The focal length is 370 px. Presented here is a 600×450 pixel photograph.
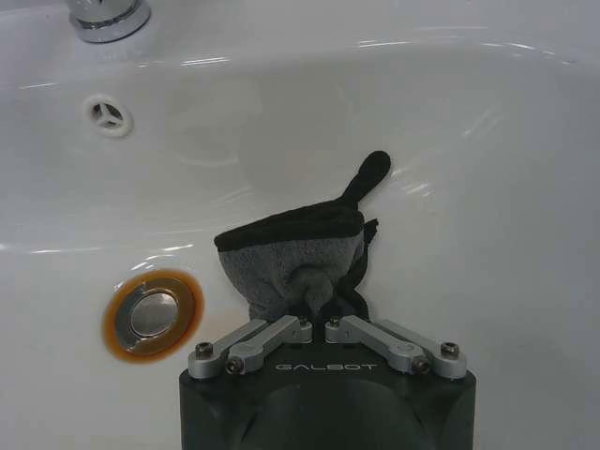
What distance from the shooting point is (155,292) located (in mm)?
259

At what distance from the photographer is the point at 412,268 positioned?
233 mm

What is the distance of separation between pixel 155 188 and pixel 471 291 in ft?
0.73

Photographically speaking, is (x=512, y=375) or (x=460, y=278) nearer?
(x=512, y=375)

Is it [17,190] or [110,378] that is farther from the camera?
[17,190]

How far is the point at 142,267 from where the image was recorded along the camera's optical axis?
269mm

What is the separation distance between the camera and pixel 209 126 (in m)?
0.23

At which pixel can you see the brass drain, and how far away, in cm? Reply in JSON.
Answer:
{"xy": [153, 314], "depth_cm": 25.2}

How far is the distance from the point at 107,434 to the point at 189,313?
8.5 cm

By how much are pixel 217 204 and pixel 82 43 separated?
0.427 feet

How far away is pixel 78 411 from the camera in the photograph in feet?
0.75

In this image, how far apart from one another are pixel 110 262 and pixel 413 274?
0.713 ft

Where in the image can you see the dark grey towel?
(301, 257)

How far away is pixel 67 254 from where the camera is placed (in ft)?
0.91

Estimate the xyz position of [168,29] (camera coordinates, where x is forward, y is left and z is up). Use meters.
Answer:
(0.221, 0.077, 0.121)

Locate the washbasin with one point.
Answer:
(469, 188)

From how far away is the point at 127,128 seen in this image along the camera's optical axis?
0.780 feet

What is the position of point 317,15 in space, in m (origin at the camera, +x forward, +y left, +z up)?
(0.208, -0.012, 0.122)

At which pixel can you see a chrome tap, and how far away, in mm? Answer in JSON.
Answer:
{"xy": [107, 16], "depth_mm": 223}

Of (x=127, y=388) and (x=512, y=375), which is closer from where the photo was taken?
(x=512, y=375)

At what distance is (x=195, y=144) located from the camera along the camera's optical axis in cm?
24.4
